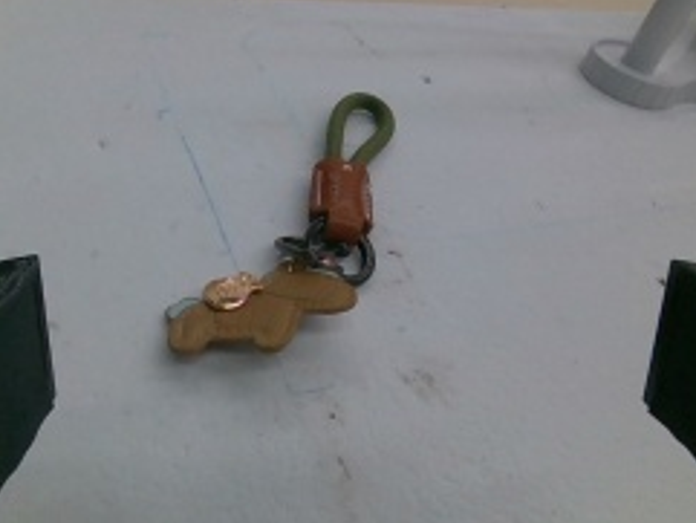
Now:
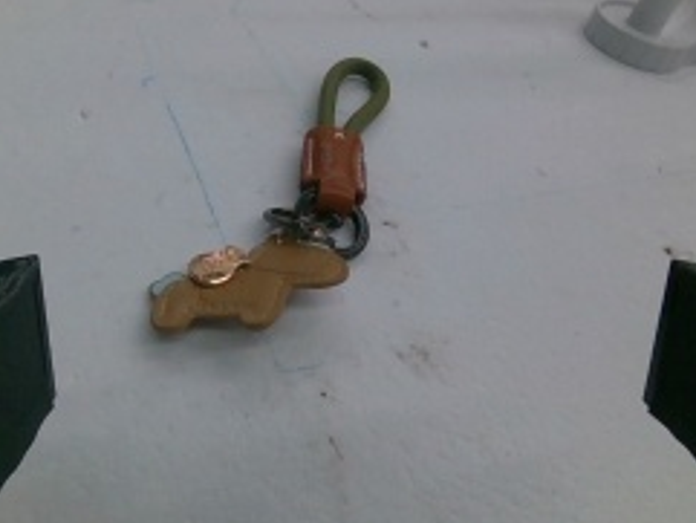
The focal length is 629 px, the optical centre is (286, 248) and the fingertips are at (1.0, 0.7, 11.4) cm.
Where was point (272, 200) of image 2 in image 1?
[283, 229]
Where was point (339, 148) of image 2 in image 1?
[346, 180]
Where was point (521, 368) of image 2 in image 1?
[522, 393]
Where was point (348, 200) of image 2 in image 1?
[355, 230]
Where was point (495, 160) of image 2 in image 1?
[496, 192]
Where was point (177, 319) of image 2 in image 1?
[193, 341]
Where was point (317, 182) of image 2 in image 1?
[325, 212]
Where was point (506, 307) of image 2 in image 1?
[508, 335]
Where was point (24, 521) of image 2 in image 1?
out of view
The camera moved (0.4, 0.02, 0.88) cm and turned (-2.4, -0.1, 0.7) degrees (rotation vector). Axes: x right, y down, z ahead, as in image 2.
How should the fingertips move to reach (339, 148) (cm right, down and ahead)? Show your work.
Match in image 1: (346, 180)
Lens distortion: small
With the camera's turn undone = (346, 180) rotated by (2.4, 0.1, -0.7) degrees = (346, 152)
Disparity in x = 346 − 339 = 7 px, too small to triangulate
Estimated depth ≈ 22.8 cm
Right of the camera = (x − centre x) × depth ÷ focal length = (339 − 286) × 22.8 ÷ 629 = 1.9 cm
Down from the camera = (y − centre y) × depth ÷ focal length = (148 − 248) × 22.8 ÷ 629 = -3.6 cm
From the fingertips = (right, down, depth) − fingertips = (1.9, -3.6, 22.8) − (1.0, 0.7, 11.4) = (0.9, -4.3, 11.4) cm
If I closed now, would that point be between the fingertips? no
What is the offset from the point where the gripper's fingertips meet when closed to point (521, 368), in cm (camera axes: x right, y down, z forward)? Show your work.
Match in image 1: (522, 393)
Lens distortion: small
With the camera's turn undone = (522, 393) rotated by (2.4, 0.1, -0.7) degrees = (523, 363)
Disparity in y = 363 − 368 = -5 px, too small to triangulate
Estimated depth ≈ 19.2 cm
Right of the camera = (x − centre x) × depth ÷ focal length = (521 − 286) × 19.2 ÷ 629 = 7.2 cm
Down from the camera = (y − centre y) × depth ÷ focal length = (368 − 248) × 19.2 ÷ 629 = 3.7 cm
From the fingertips = (right, down, depth) − fingertips = (7.2, 3.7, 19.2) − (1.0, 0.7, 11.4) = (6.2, 3.0, 7.8) cm
If I closed now, would that point be between the fingertips? no
